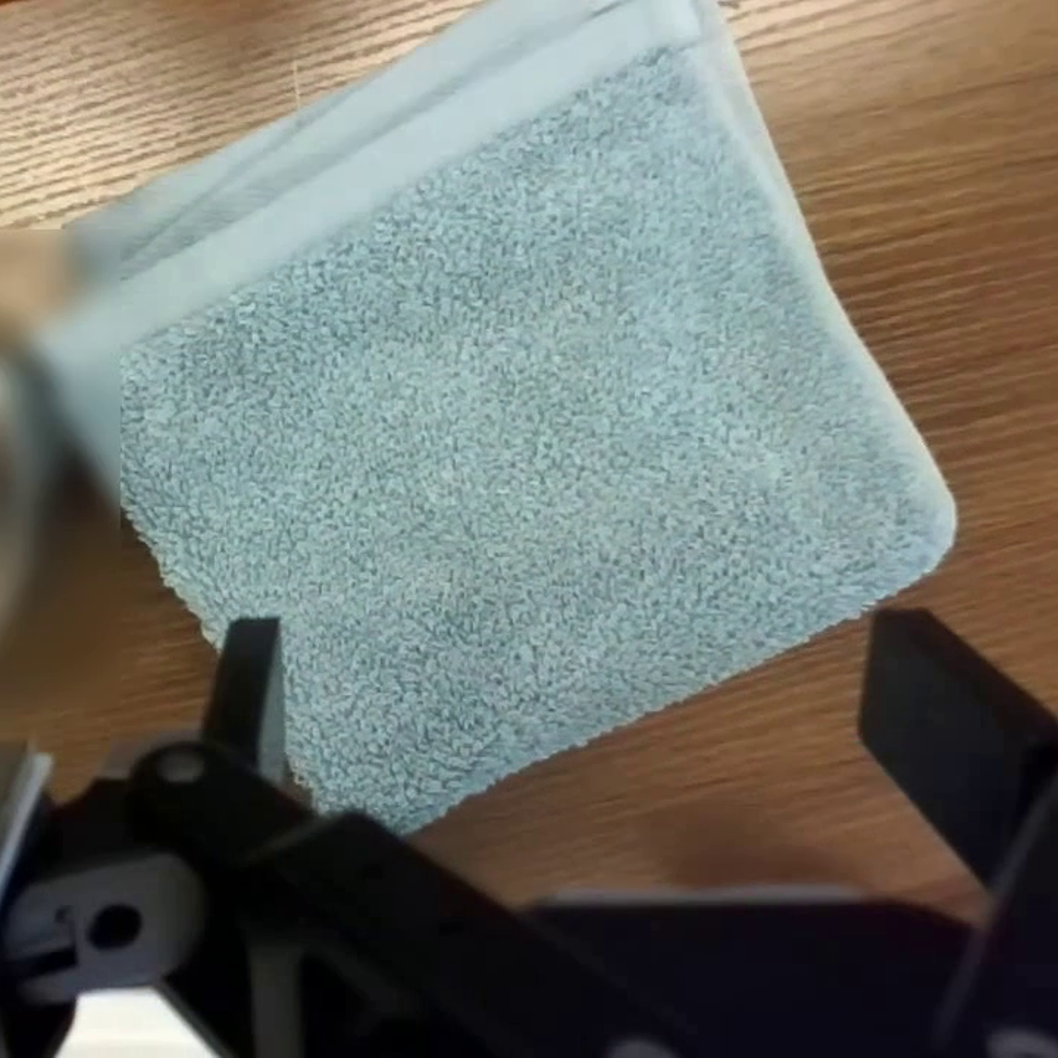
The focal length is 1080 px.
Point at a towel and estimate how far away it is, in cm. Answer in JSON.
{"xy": [519, 443], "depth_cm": 26.9}
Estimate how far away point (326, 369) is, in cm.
26.6
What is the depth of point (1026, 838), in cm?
9.6
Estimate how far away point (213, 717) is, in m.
0.127
